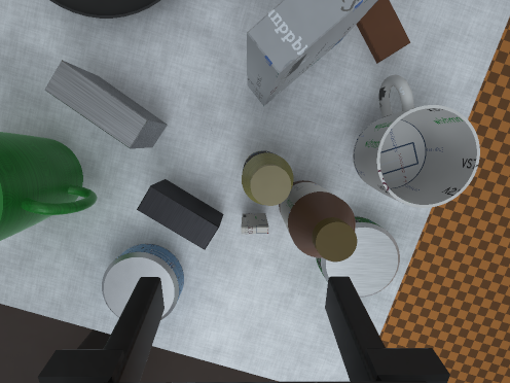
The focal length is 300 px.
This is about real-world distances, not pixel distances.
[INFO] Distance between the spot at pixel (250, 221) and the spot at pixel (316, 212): 3.5 inches
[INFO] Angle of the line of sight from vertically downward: 10 deg
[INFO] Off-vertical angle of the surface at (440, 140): 4 deg
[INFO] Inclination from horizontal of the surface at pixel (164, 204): 0 deg
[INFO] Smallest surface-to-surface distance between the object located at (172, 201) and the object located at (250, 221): 0.8 inches
